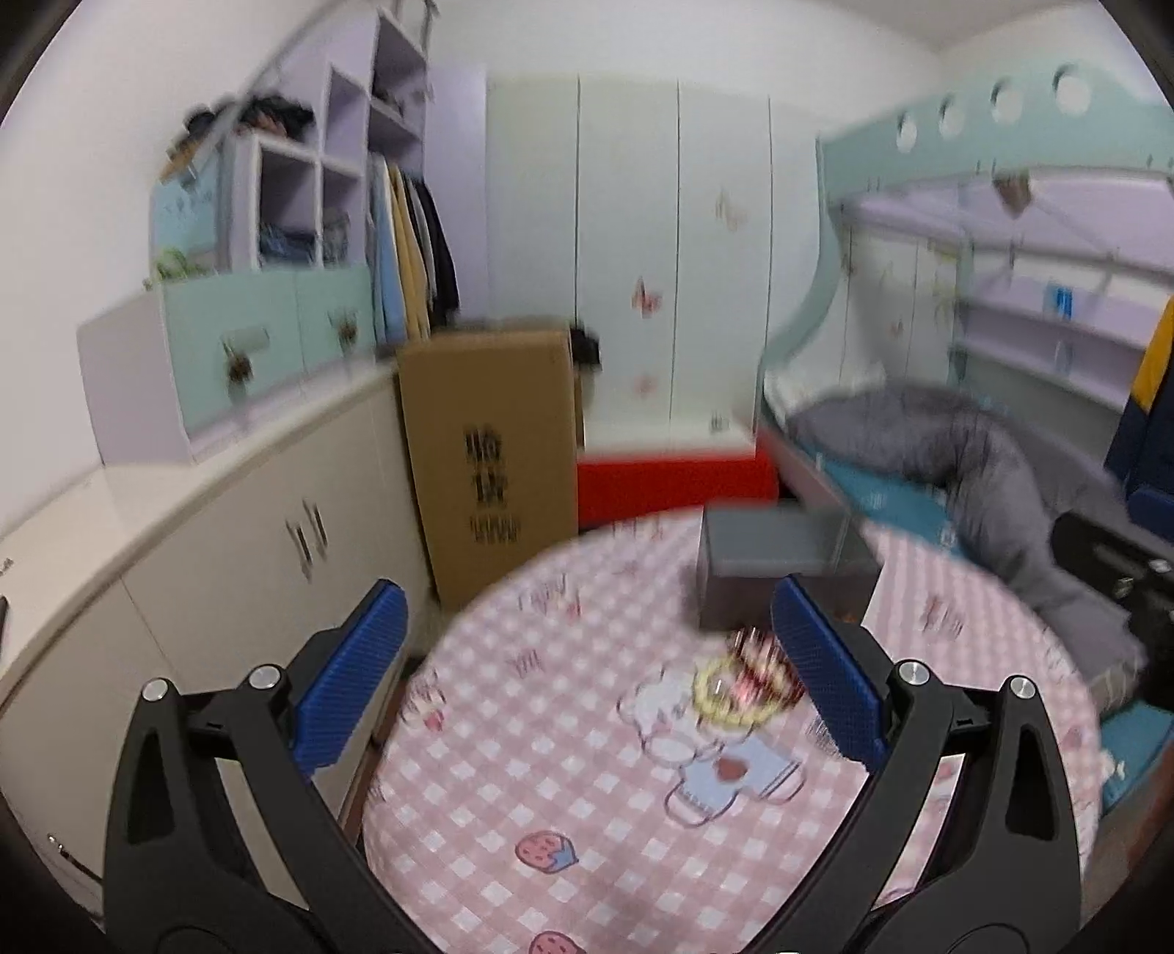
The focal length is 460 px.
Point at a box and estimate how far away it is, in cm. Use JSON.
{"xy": [486, 398], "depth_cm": 109.1}
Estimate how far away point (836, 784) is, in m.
0.188
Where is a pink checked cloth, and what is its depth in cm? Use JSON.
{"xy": [552, 803], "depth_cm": 19.9}
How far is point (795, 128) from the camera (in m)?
1.396
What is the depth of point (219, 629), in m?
0.431
